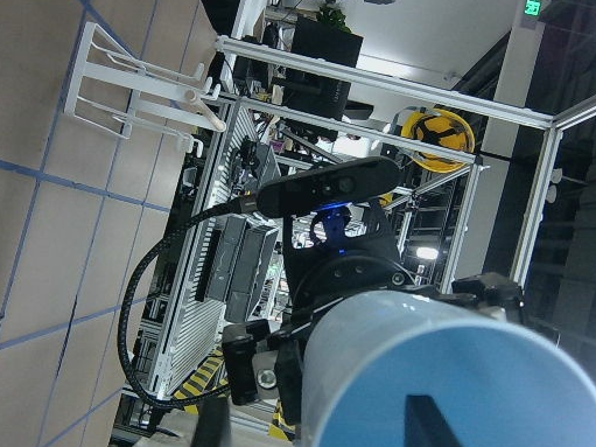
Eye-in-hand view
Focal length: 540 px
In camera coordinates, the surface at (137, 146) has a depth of 105.1 cm.
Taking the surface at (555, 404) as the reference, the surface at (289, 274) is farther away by 15.8 cm.
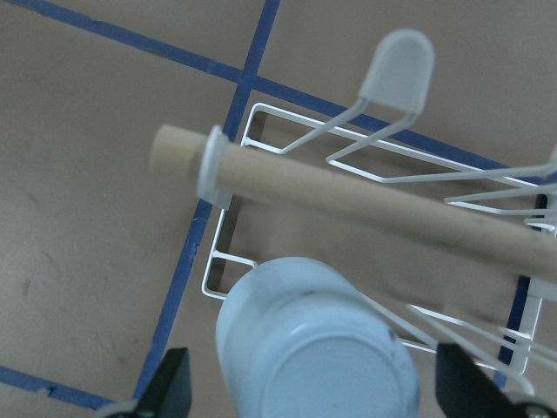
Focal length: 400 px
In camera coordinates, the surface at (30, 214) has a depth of 26.6 cm.
